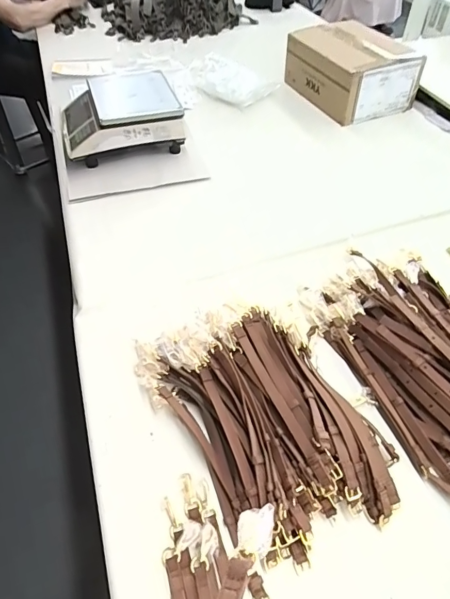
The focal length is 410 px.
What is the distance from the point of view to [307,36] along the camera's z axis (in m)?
1.241

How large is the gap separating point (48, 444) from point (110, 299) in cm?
129.2

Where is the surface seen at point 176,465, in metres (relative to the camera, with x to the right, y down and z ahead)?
(-0.073, 0.249, 0.608)

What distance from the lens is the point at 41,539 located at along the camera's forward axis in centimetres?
174.7

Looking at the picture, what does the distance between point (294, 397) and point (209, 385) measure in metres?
0.136

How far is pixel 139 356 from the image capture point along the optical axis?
0.715 meters

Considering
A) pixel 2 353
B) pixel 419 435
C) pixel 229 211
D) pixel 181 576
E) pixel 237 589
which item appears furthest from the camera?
pixel 2 353

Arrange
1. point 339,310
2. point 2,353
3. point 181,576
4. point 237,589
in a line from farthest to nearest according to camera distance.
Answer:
point 2,353 > point 339,310 > point 181,576 > point 237,589

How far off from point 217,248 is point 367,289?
0.447 meters

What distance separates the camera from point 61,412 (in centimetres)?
181.1

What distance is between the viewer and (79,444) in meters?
1.847

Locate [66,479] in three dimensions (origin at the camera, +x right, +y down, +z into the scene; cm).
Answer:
(-71.1, 80.9, 182.9)

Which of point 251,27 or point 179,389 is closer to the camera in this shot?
point 179,389

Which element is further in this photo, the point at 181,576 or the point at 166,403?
the point at 166,403

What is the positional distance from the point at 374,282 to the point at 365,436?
0.948ft

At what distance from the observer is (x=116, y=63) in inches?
56.80

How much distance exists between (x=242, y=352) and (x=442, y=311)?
1.224ft

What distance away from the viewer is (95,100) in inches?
41.21

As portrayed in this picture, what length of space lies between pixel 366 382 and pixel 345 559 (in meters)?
0.262

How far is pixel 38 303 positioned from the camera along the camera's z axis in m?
1.739

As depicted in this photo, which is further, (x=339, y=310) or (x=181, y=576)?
(x=339, y=310)

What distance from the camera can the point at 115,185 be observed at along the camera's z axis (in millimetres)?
1011

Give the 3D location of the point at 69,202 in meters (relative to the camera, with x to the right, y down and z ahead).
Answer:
(-0.374, -0.233, 0.979)
